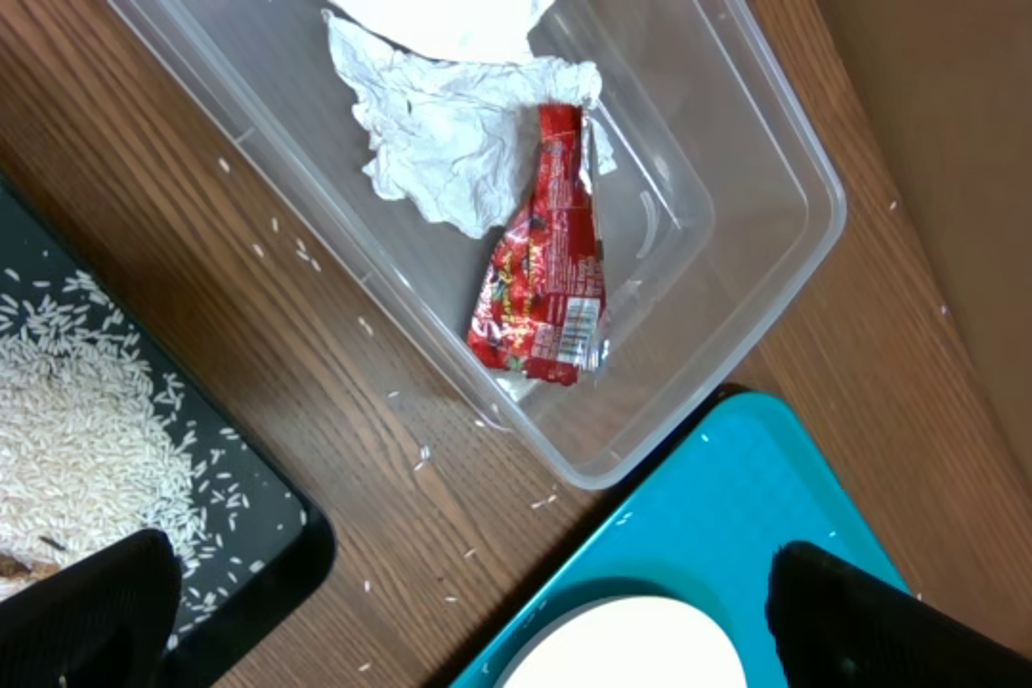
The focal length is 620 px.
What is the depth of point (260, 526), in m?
0.298
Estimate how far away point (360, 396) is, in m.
0.313
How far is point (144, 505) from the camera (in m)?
0.277
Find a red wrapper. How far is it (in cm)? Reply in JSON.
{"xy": [539, 312], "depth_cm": 31.4}
